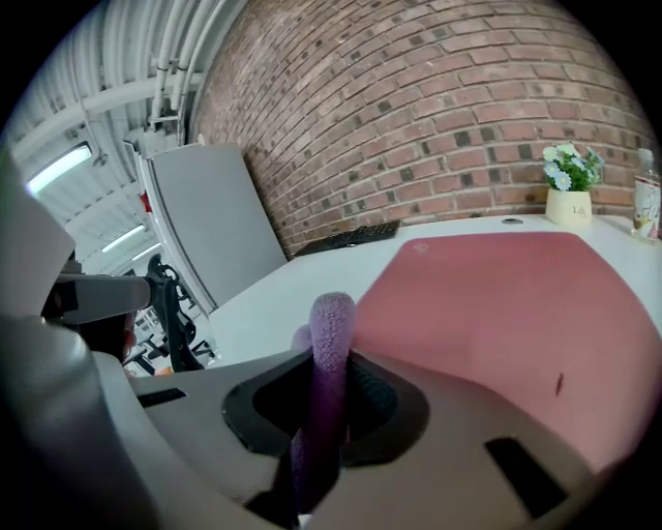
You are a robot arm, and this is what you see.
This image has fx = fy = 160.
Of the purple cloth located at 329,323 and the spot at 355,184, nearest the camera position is the purple cloth located at 329,323.
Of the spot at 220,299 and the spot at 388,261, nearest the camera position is the spot at 388,261.
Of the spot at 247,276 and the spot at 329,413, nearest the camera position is the spot at 329,413.
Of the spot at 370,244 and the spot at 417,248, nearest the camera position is the spot at 417,248.
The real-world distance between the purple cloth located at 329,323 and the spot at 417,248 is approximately 29.7 centimetres.
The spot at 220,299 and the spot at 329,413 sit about 80.9 centimetres from each other.
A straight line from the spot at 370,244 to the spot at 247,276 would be 66.5 centimetres long.
